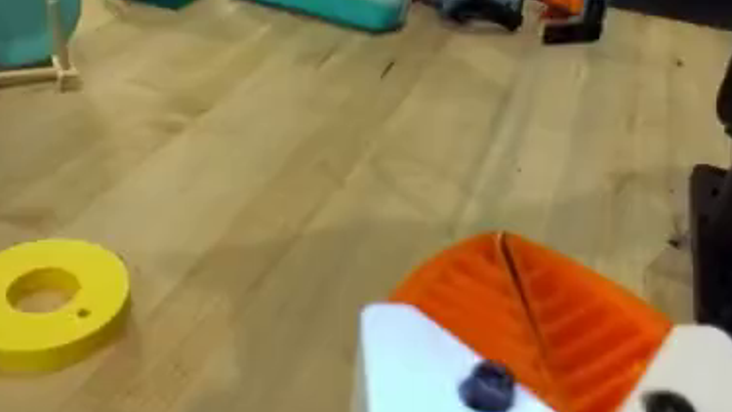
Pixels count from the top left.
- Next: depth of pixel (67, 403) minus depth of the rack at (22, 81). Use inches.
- Around -10.0 in, I think.
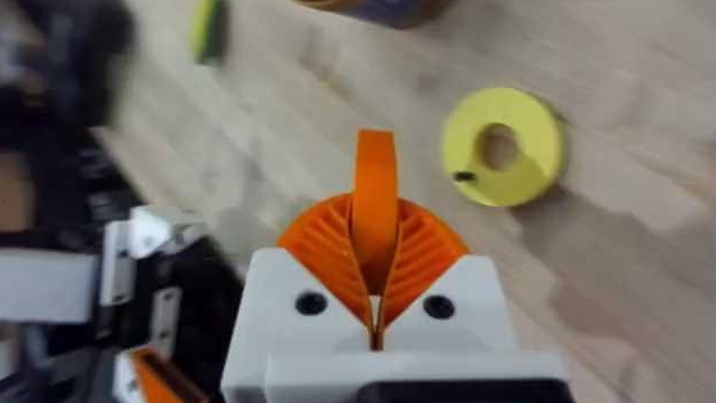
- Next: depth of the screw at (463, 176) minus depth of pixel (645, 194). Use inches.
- Around 2.2 in, I think.
